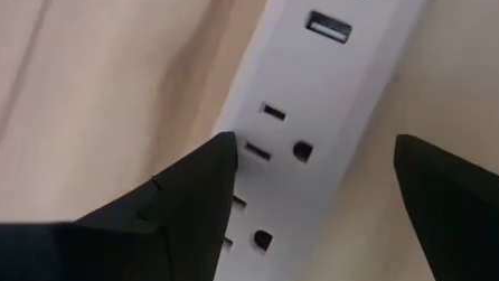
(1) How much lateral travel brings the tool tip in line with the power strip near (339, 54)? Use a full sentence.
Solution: The sideways correction needed to align the end effector with the power strip near (339, 54) is 4 millimeters to the right.
